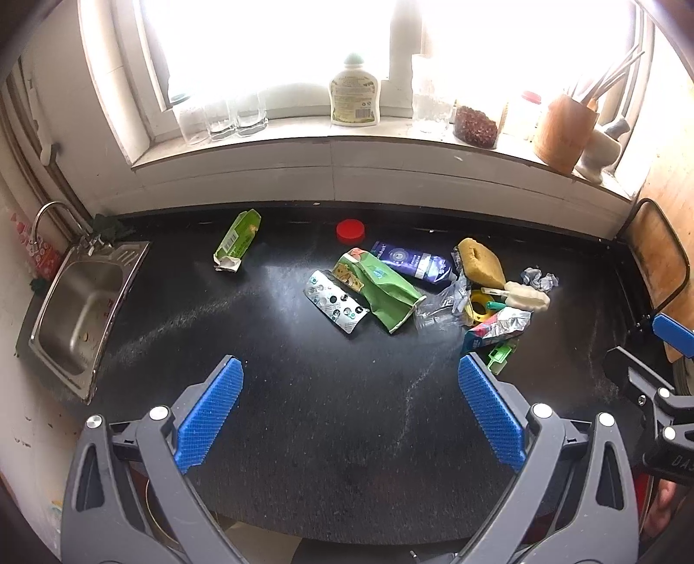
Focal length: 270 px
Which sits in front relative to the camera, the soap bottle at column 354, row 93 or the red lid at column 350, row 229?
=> the soap bottle
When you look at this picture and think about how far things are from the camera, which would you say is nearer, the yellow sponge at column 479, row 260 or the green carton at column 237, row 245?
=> the yellow sponge
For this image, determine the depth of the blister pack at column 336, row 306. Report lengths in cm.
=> 36.6 cm
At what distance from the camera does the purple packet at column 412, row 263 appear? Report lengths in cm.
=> 40.4 cm
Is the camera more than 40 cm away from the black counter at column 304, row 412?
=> no
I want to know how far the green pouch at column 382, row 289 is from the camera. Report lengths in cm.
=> 34.8 cm
